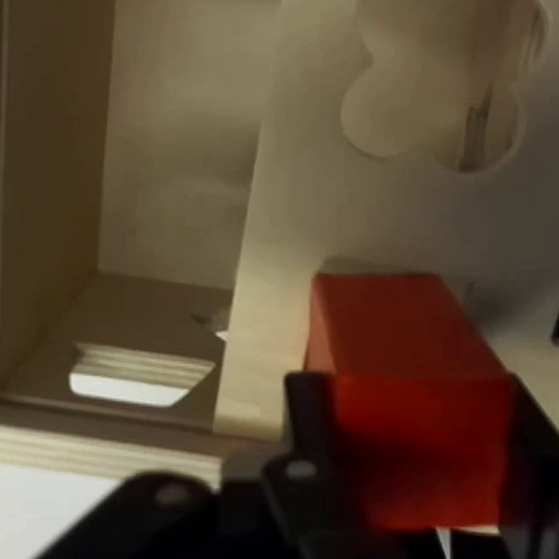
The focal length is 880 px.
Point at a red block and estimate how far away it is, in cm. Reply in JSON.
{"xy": [404, 356], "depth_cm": 15.4}
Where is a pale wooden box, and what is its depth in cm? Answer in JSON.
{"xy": [160, 185], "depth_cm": 31.8}
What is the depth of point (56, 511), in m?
0.371
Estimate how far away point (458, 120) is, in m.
0.196
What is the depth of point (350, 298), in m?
0.182
